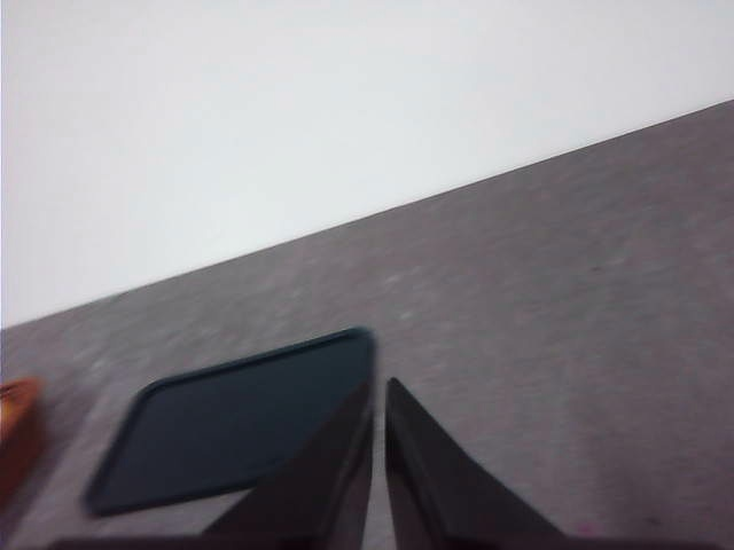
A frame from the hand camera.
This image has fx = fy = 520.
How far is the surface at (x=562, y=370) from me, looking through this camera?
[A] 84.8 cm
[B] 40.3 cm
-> [B] 40.3 cm
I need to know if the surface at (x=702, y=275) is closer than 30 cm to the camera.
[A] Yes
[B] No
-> [B] No
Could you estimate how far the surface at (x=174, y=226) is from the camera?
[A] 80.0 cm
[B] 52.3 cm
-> [A] 80.0 cm
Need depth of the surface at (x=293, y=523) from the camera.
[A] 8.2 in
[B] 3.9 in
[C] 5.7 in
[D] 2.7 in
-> [D] 2.7 in
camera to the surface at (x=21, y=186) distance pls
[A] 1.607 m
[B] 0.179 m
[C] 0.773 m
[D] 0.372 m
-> [C] 0.773 m
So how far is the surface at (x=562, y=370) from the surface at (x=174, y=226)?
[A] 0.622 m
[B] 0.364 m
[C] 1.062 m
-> [A] 0.622 m
